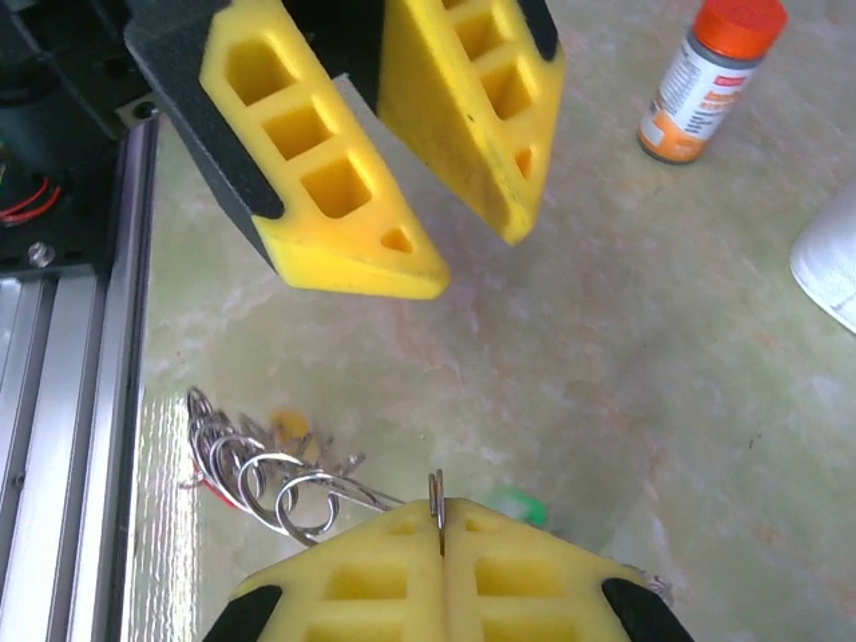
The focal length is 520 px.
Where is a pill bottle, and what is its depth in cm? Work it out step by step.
Pixel: (726, 43)
Edge pixels: (676, 54), (739, 94)
Size in pixels = √((739 - 676)² + (94 - 54)²) = 75 px
Physical size ≈ 5.0 cm
Depth = focal length · physical size / size in pixels = 520 · 5.0 / 75 = 34.7 cm
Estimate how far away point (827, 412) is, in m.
0.308
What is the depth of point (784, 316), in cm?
34.0
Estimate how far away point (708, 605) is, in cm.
25.1
